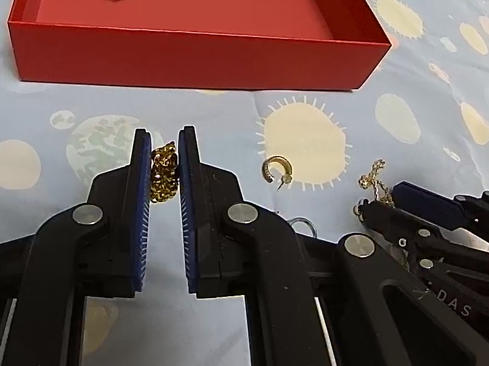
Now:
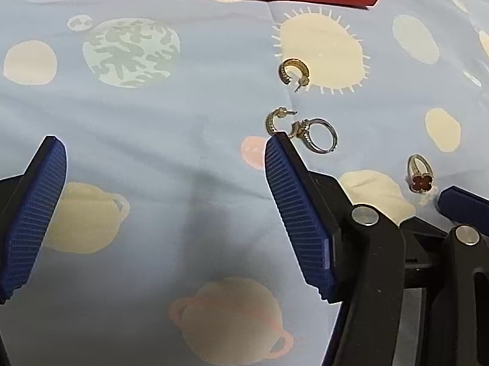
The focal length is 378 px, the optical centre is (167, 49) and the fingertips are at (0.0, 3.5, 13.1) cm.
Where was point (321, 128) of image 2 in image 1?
[301, 225]
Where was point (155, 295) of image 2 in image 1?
out of view
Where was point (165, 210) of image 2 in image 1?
[151, 313]
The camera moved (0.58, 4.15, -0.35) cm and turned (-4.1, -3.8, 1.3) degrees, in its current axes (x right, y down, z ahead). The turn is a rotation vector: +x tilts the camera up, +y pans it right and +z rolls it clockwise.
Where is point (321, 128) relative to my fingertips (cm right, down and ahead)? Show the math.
Match in image 1: (301, 225)
Lens distortion: too large to triangulate
Depth by eye ≈ 18.8 cm
Right of the camera ≈ 8.3 cm
Down from the camera ≈ 4.3 cm
Offset = (right, down, depth) - fingertips = (8.3, 4.3, 18.8) - (0.0, 3.5, 13.1) = (8.3, 0.8, 5.7) cm
Between the fingers? no
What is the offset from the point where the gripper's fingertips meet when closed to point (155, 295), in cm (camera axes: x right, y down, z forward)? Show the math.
Match in image 1: out of view, so can't triangulate
Depth by eye ≈ 12.9 cm
Right of the camera ≈ -0.5 cm
Down from the camera ≈ 10.0 cm
Offset = (right, down, depth) - fingertips = (-0.5, 10.0, 12.9) - (0.0, 3.5, 13.1) = (-0.5, 6.5, -0.2) cm
Between the fingers? no
